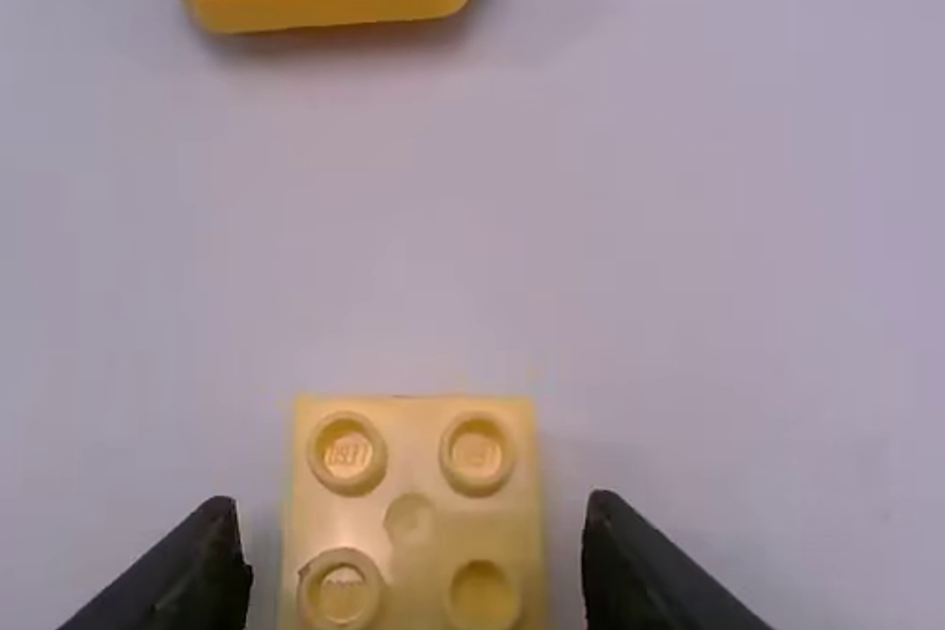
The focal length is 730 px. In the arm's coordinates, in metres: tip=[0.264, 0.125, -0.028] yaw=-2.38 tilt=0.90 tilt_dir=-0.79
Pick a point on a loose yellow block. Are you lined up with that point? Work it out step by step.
Loose yellow block: pixel (412, 558)
Spot straight below the gripper: (414, 537)
Error right in the picture ≈ 0.001 m
Error up in the picture ≈ -0.004 m
Picture right, in the arm's axes = (cos(yaw), sin(yaw)) = (cos(-2.38), sin(-2.38)) = (-0.724, -0.690)
Picture up, in the arm's axes = (-sin(yaw), cos(yaw)) = (0.690, -0.724)
Move = error right × picture right + error up × picture up = 0.001 × (-0.724, -0.690) + (-0.004) × (0.690, -0.724) = (-0.003, 0.002) m
New position = tip + move = (0.264, 0.125) + (-0.003, 0.002) = (0.261, 0.127) m
Distance to move = √((-0.003)² + 0.002²) = 0.004 m
Lined up (within 0.02 m)? 0.004 < 0.02, so yes
